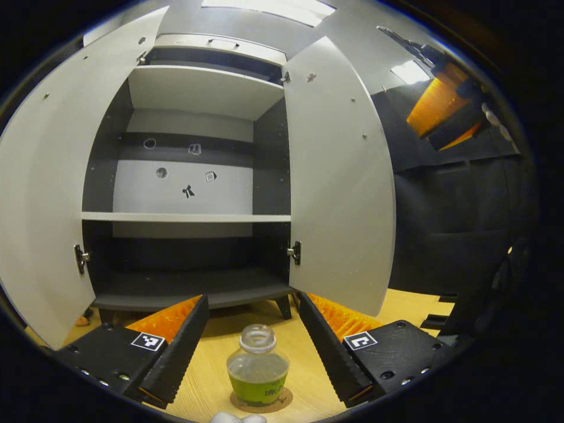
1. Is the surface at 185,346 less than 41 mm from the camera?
no
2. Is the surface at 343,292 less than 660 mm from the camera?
yes
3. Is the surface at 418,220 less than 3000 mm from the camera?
yes
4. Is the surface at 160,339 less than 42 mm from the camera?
no
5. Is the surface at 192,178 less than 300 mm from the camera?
no
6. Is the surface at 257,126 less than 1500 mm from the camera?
yes
